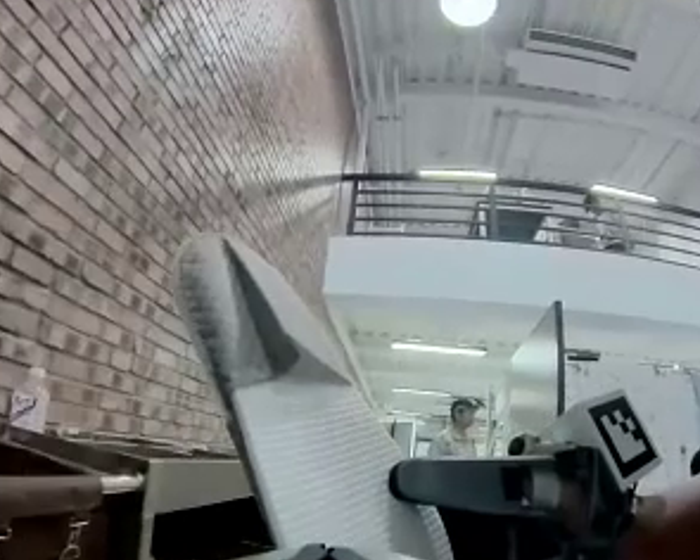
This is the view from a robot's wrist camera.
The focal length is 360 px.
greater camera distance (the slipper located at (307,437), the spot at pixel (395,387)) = the spot at pixel (395,387)
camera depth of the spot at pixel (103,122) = 0.86 m
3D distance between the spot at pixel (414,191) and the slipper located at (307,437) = 4.08 m
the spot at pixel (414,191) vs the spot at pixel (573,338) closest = the spot at pixel (573,338)
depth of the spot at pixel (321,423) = 0.18 m
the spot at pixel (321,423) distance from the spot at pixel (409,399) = 5.56 m
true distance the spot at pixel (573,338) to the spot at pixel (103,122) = 4.03 m
